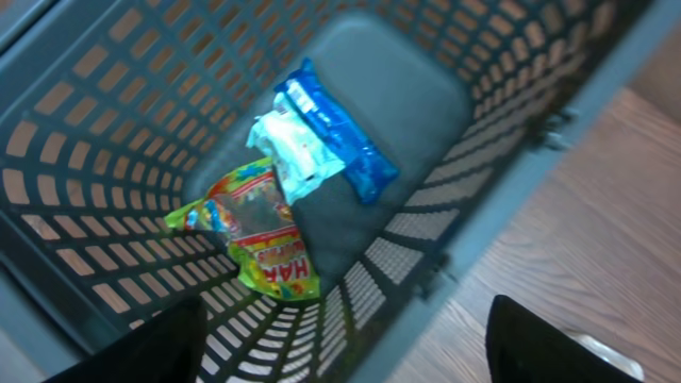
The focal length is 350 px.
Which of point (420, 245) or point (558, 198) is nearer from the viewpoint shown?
point (420, 245)

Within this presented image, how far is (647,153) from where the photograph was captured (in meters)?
0.457

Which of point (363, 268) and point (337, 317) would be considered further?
point (363, 268)

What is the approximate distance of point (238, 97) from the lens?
41.2cm

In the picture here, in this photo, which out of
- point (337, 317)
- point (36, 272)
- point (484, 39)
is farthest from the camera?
point (484, 39)

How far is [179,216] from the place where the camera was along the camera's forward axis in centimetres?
36.6

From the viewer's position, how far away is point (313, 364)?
241mm

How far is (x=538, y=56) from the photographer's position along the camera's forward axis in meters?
0.294

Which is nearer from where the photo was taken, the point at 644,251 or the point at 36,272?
the point at 36,272

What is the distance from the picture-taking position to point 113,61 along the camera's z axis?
0.262m

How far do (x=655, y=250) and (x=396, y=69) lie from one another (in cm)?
40.8

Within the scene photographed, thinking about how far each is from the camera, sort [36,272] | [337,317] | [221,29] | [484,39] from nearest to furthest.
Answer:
[36,272] < [337,317] < [221,29] < [484,39]

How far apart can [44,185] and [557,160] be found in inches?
13.65

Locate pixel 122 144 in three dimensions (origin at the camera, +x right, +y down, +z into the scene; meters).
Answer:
(-0.202, -0.045, 0.316)

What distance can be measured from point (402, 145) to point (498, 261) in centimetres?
19.4

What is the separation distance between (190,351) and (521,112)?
264 millimetres

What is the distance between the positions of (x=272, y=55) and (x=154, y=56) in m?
0.151

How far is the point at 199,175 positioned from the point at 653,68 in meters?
0.596

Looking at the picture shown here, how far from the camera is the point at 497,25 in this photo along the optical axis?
1.084 ft

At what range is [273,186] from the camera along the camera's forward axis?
389 millimetres

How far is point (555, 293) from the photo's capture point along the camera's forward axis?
436 mm

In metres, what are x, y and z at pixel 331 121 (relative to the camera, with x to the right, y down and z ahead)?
(-0.012, -0.084, 0.409)

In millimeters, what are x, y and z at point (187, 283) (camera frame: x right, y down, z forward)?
(-137, 80, 305)
